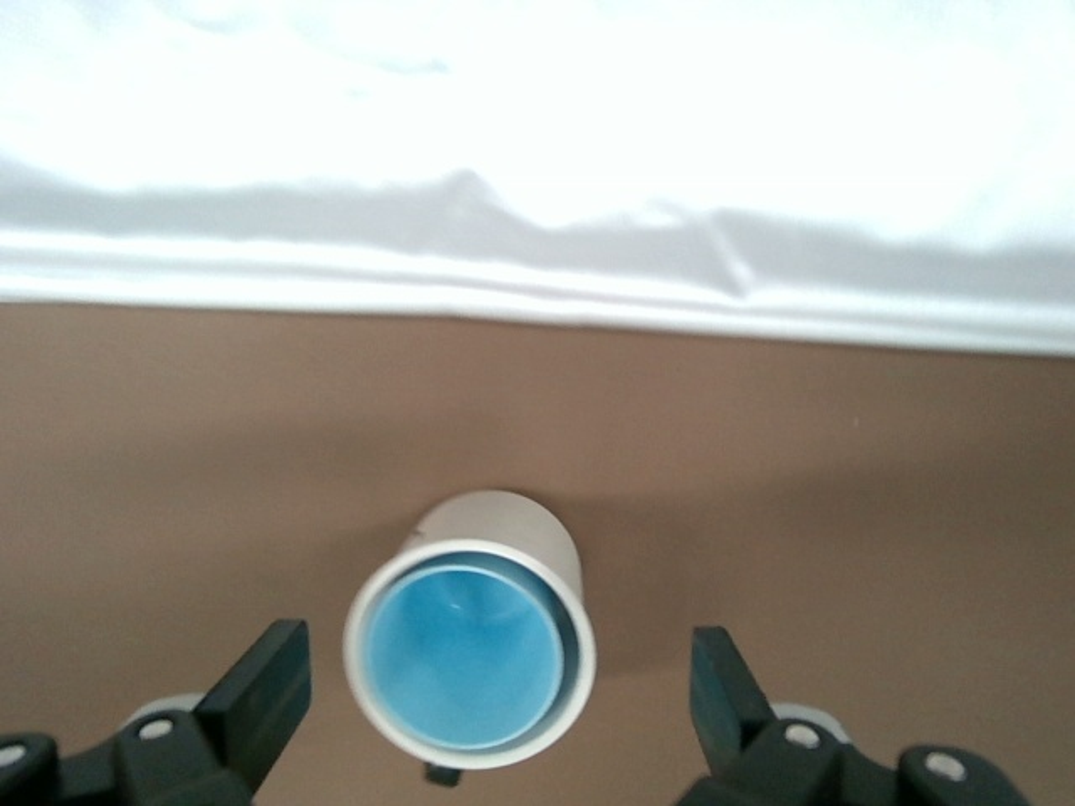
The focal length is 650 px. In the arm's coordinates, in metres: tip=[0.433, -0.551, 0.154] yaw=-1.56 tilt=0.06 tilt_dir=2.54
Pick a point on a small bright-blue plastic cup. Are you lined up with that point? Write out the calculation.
Small bright-blue plastic cup: at (464, 645)
Going straight down, the gripper lands at: (524, 540)
Error right in the picture ≈ -0.031 m
Error up in the picture ≈ -0.058 m
Picture right, in the arm's axes = (cos(yaw), sin(yaw)) = (cos(-1.56), sin(-1.56)) = (0.011, -1.000)
Picture up, in the arm's axes = (-sin(yaw), cos(yaw)) = (1.000, 0.011)
Move = error right * picture right + error up * picture up = -0.031 * (0.011, -1.000) + (-0.058) * (1.000, 0.011) = (-0.058, 0.030) m
Goal = tip + move = (0.433, -0.551) + (-0.058, 0.030) = (0.375, -0.521) m
Distance to move = sqrt((-0.058)^2 + 0.030^2) = 0.065 m
Lined up (within 0.02 m)? 0.065 >= 0.02, so no
